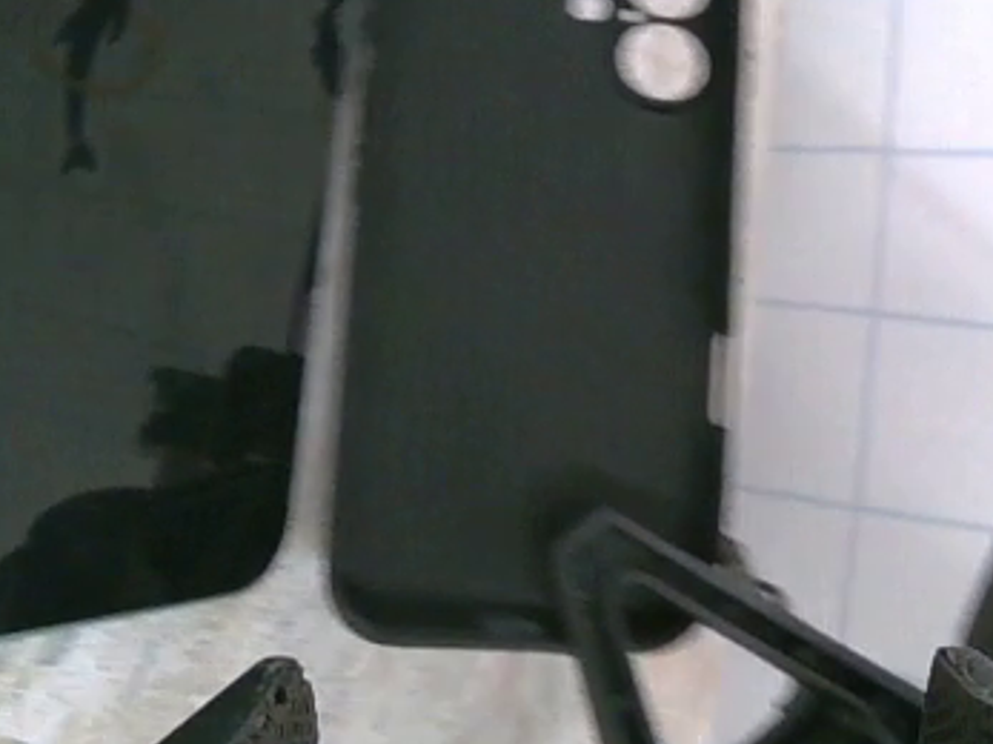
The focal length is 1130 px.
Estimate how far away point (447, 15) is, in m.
0.218
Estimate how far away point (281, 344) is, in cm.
19.3
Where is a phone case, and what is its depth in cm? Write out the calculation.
Position in the image: (539, 287)
Edges: (349, 245), (732, 272)
Apparent span = √((732 - 349)² + (272 - 245)²) = 384 px
True span ≈ 7.5 cm
Depth = focal length × true span / apparent span = 1130 × 7.5 / 384 = 22.1 cm
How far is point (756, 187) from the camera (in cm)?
48.3
